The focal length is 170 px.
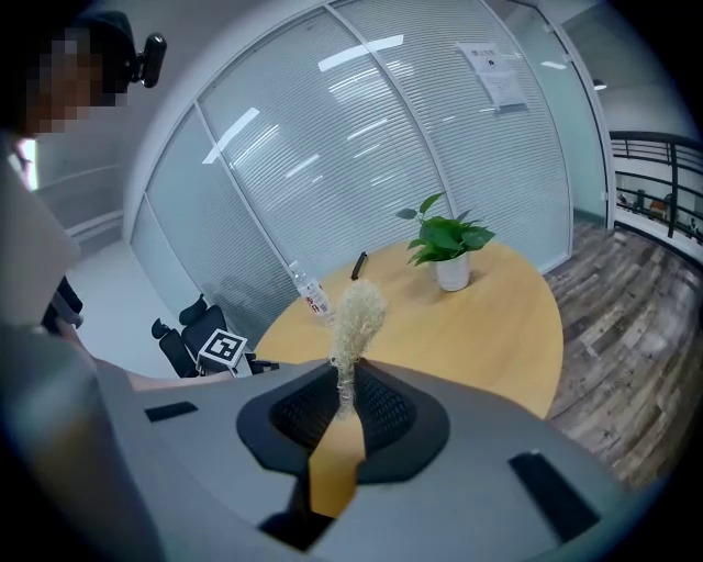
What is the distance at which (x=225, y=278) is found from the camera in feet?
4.035

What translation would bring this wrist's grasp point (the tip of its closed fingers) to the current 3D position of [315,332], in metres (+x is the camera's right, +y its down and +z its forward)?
(-0.111, 0.129, 0.426)

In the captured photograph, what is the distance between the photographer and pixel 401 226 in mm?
896

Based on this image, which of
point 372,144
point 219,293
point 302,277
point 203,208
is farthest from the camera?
point 219,293

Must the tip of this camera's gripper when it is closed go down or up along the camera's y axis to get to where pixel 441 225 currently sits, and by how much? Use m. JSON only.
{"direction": "up", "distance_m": 0.163}

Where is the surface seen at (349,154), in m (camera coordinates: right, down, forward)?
(-0.007, -0.661, 0.764)

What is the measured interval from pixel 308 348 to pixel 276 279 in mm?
852

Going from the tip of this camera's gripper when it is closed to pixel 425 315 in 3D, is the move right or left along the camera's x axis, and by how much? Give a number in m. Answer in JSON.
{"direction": "right", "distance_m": 0.180}

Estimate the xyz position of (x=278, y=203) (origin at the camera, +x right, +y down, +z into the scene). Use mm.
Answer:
(-447, -458, 922)

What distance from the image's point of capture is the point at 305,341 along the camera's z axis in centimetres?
51.0

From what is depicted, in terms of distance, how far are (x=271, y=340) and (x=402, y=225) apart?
87.6 centimetres

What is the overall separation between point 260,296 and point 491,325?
4.737 ft

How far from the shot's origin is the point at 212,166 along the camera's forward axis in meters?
0.830

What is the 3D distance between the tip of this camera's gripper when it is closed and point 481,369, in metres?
0.245

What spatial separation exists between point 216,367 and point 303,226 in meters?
0.885

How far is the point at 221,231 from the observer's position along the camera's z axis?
1.043m

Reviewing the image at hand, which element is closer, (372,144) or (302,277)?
(302,277)

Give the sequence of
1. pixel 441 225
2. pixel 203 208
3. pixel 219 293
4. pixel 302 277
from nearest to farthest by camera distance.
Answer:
1. pixel 441 225
2. pixel 302 277
3. pixel 203 208
4. pixel 219 293

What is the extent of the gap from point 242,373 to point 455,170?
3.787 feet

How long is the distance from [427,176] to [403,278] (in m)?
0.633

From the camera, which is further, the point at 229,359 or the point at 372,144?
the point at 372,144

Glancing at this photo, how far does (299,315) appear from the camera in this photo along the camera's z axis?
0.708m

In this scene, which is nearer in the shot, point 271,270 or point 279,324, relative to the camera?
point 279,324

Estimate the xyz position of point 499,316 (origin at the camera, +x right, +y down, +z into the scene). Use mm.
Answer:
(281, 74, 249)

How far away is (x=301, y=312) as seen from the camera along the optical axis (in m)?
0.724

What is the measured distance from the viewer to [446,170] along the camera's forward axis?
0.726 m

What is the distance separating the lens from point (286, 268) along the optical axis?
1.095 metres
